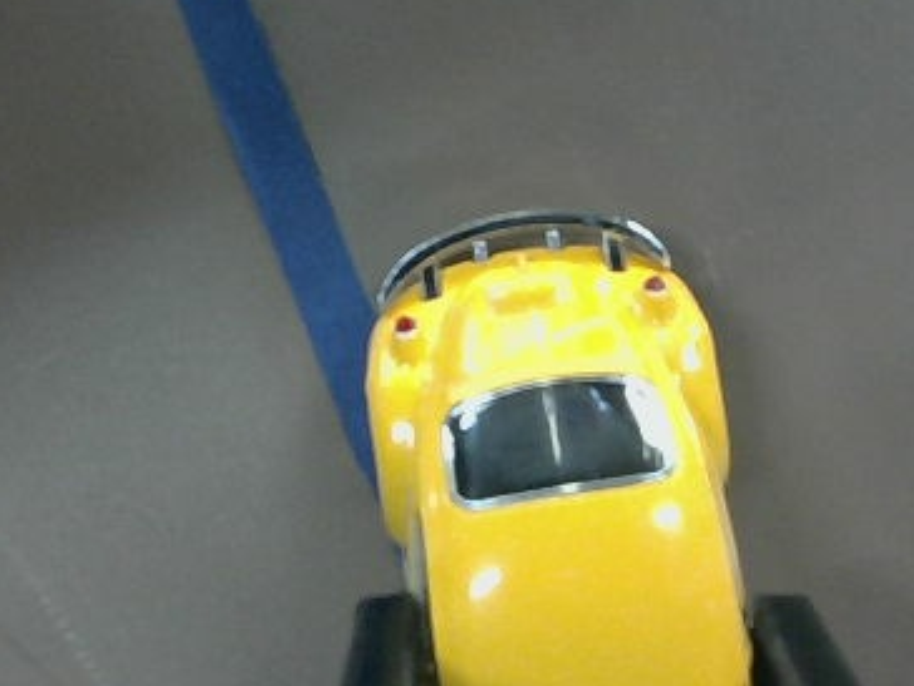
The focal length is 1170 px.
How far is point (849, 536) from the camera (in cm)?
17.8
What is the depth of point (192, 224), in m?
0.175
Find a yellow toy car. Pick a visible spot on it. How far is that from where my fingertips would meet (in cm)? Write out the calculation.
Where the fingertips would meet: pixel (583, 667), depth ≈ 16.0 cm
Yellow toy car: pixel (546, 385), depth ≈ 14.3 cm
Ahead = object depth − fingertip depth = 14.3 − 16.0 = -1.7 cm
Right of the fingertips ≈ -0.6 cm
Down from the fingertips ≈ -4.1 cm
Total distance = √(ahead² + right² + down²) = √((-1.7)² + (-0.6)² + (-4.1)²) = 4.5 cm
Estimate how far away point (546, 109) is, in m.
0.175
